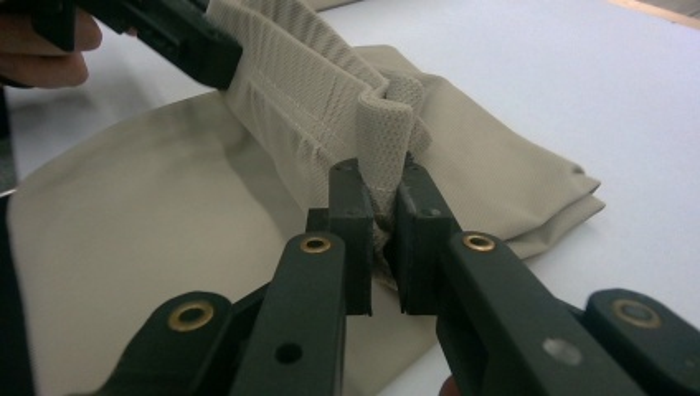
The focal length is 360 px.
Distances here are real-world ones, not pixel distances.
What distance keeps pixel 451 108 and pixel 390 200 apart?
141 millimetres

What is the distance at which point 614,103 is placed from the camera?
0.24m

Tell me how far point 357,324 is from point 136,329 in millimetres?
80

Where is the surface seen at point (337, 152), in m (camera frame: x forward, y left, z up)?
(0.113, 0.004, 0.014)

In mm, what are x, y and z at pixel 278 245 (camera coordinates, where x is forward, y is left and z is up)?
(155, 31, -20)

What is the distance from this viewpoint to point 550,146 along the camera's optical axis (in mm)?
205

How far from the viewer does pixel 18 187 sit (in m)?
0.18

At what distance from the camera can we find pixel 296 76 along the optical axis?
13.0 centimetres

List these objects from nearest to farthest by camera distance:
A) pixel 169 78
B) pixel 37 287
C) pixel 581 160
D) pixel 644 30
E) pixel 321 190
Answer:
pixel 321 190 → pixel 37 287 → pixel 581 160 → pixel 169 78 → pixel 644 30

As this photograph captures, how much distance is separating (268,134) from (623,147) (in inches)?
7.87

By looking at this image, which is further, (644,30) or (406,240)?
(644,30)

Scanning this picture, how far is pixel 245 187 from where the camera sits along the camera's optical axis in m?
0.18

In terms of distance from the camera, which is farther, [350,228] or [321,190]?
[321,190]

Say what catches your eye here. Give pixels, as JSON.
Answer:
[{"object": "band", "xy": [289, 75]}]

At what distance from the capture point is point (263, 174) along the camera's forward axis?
0.602ft

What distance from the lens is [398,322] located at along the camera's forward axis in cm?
13.1

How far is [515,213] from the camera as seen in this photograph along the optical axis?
6.43 inches

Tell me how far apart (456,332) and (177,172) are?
0.16 meters
